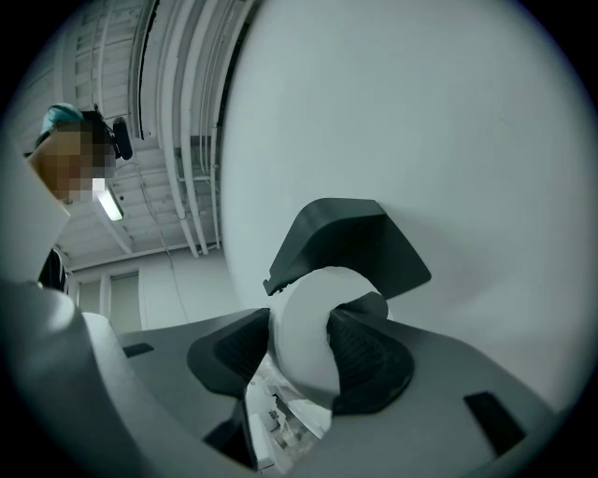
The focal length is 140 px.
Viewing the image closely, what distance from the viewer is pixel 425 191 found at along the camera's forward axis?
0.10 meters

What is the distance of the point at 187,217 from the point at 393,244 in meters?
2.03

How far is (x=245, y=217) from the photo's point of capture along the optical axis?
611 millimetres

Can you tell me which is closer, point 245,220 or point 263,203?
point 263,203

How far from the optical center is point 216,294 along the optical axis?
5.857 ft

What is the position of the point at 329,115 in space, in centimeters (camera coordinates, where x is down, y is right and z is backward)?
(-17.7, 4.3, -16.3)

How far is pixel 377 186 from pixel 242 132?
632 millimetres

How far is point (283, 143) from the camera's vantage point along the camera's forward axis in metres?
0.27

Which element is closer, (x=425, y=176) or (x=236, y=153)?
(x=425, y=176)

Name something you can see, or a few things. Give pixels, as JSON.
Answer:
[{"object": "roll", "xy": [305, 340]}]

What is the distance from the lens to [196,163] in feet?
4.03

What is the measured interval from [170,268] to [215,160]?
1787 mm

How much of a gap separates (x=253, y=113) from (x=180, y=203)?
144.0 cm

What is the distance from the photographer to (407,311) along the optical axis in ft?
0.42

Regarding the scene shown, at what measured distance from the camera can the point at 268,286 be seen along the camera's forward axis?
0.611 feet

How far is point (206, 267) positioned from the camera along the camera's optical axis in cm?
197.5

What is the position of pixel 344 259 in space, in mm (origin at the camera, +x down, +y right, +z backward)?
(29, 61, -186)

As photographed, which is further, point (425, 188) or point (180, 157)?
point (180, 157)
